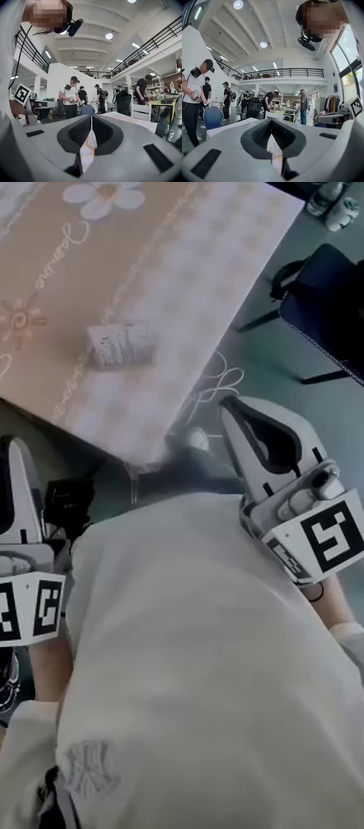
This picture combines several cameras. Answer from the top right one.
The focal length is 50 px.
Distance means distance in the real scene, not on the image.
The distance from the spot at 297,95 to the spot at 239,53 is 8.68 m.
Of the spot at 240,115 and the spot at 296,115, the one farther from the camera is the spot at 296,115.
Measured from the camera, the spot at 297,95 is 6.51 m away.
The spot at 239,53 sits 4.92 m from the camera.
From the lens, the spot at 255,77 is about 4.92 m away.
